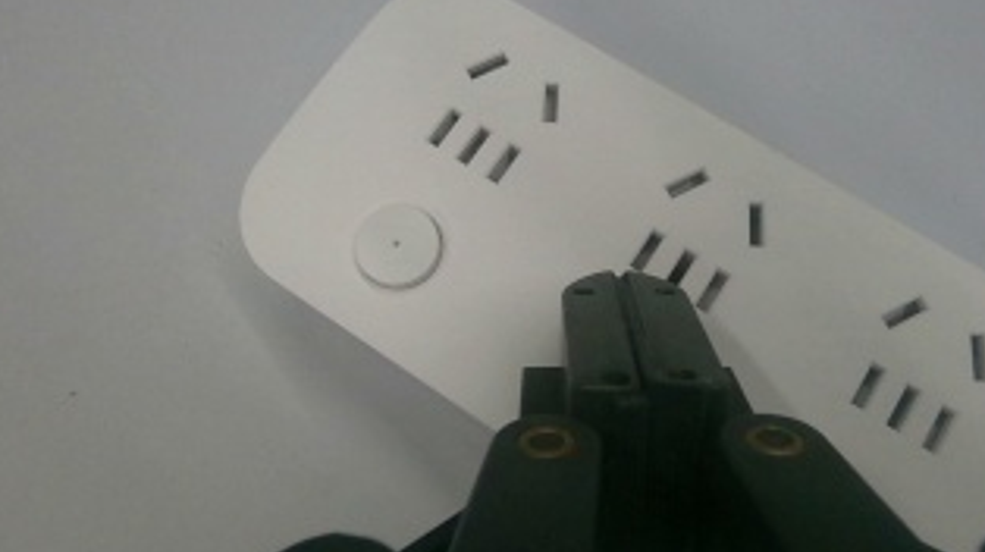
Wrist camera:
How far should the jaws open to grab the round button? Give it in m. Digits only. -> 0.014
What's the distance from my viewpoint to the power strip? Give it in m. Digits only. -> 0.120
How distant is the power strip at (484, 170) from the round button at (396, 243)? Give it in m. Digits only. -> 0.020
